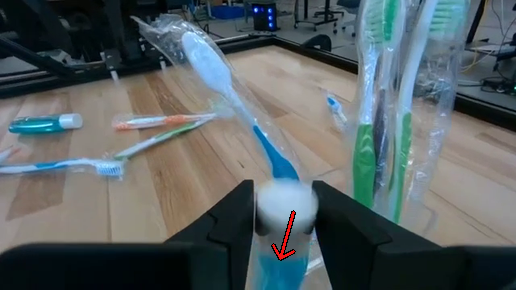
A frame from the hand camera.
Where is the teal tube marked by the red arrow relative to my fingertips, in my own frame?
Travel 0.2 cm to the left, 1.6 cm down and 2.1 cm back.
